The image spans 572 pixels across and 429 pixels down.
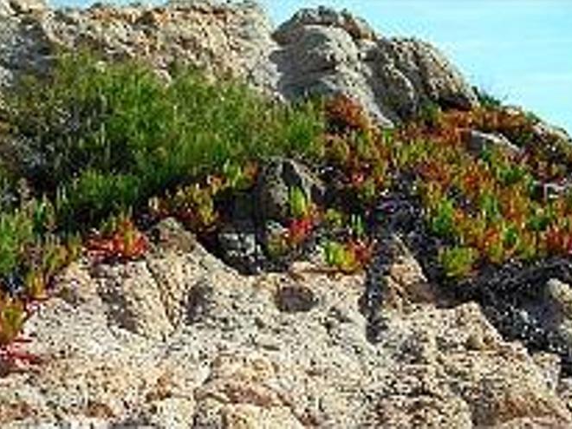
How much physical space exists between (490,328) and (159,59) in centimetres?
866

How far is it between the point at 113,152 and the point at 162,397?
5096 millimetres

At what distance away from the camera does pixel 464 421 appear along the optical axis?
30.5ft

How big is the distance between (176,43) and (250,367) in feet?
32.5

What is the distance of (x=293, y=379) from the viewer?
948 centimetres

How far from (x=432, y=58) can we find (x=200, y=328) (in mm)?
10768

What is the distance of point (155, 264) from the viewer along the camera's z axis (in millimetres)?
11170

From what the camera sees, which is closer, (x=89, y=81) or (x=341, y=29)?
(x=89, y=81)

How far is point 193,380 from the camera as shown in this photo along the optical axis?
9374 millimetres

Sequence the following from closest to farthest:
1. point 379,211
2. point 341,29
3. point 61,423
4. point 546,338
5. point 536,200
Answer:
point 61,423
point 546,338
point 379,211
point 536,200
point 341,29

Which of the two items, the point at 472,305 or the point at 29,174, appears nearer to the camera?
the point at 472,305

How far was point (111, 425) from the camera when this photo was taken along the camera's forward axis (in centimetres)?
883

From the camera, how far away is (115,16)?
61.6 ft

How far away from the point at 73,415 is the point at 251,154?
531 centimetres

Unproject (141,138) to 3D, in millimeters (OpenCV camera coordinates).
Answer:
(-1362, -720, 13427)

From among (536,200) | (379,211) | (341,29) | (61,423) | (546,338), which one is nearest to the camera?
(61,423)

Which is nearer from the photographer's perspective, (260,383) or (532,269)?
(260,383)

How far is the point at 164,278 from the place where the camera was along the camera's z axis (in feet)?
36.2

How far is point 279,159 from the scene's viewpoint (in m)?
13.2

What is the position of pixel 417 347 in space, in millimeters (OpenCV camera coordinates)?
(946, 955, 10252)

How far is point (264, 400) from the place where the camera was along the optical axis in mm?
9125

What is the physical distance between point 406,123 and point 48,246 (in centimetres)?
903

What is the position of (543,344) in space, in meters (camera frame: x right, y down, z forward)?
(1.97, 0.99, 10.88)
